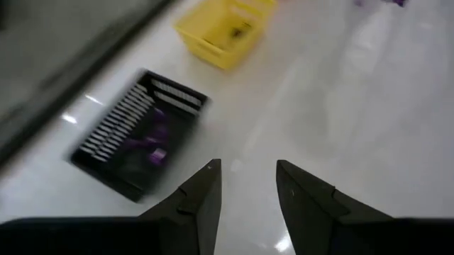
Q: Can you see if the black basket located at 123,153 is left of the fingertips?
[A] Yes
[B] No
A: A
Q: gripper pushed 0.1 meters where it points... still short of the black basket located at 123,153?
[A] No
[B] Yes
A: B
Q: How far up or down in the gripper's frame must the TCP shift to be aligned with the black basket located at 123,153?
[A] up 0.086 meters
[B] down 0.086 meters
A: B
